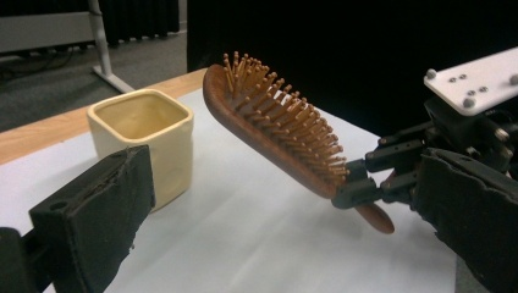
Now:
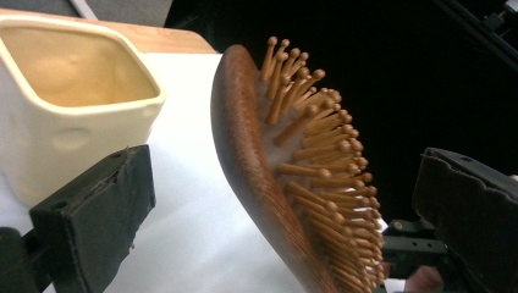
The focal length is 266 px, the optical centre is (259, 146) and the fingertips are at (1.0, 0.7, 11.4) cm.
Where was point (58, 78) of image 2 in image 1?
[130, 130]
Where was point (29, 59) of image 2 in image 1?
[114, 123]
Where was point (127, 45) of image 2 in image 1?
[160, 94]
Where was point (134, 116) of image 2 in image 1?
[178, 133]
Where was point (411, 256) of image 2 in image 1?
[398, 159]
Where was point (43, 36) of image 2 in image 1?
[115, 108]
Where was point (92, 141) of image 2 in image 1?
[160, 156]
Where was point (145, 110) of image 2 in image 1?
[183, 127]
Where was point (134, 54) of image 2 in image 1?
[166, 97]
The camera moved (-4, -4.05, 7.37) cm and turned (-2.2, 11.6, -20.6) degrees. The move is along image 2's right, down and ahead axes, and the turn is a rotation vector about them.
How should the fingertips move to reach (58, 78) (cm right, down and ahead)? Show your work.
Match in image 1: (130, 130)
Lens distortion: small
With the camera's turn undone = (130, 130) rotated by (2.2, -11.6, 20.6) degrees = (74, 56)
Disparity in y = 56 - 78 = -22 px
Pixels from centre = 56 - 146 = -90 px
Depth = (focal length · move down - pixels from centre · move ahead) / disparity = (266 · (-4.05) - (-90) · 7.37) / (-22) = (-1077.3 - (-663.3)) / (-22) = -414 / (-22) = 18.8 cm
Right of the camera = (x - centre x) · depth / focal length = (58 - 259) · 18.8 / 266 = -14.2 cm
Down from the camera = (y - centre y) · depth / focal length = (78 - 146) · 18.8 / 266 = -4.8 cm
From the fingertips = (right, down, depth) - fingertips = (-14.2, -4.8, 18.8) - (1.0, 0.7, 11.4) = (-15.2, -5.5, 7.4) cm
Between the fingers? no
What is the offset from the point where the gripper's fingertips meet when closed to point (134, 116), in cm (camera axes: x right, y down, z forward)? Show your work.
Match in image 1: (178, 133)
Lens distortion: small
With the camera's turn undone = (178, 133) rotated by (2.2, -11.6, 20.6) degrees = (128, 81)
Disparity in y = 81 - 116 = -35 px
Pixels from centre = 81 - 146 = -65 px
Depth = (focal length · move down - pixels from centre · move ahead) / disparity = (266 · (-4.05) - (-65) · 7.37) / (-35) = (-1077.3 - (-479.05)) / (-35) = -598.25 / (-35) = 17.1 cm
Right of the camera = (x - centre x) · depth / focal length = (134 - 259) · 17.1 / 266 = -8.0 cm
Down from the camera = (y - centre y) · depth / focal length = (116 - 146) · 17.1 / 266 = -1.9 cm
From the fingertips = (right, down, depth) - fingertips = (-8.0, -1.9, 17.1) - (1.0, 0.7, 11.4) = (-9.0, -2.6, 5.7) cm
Between the fingers? no
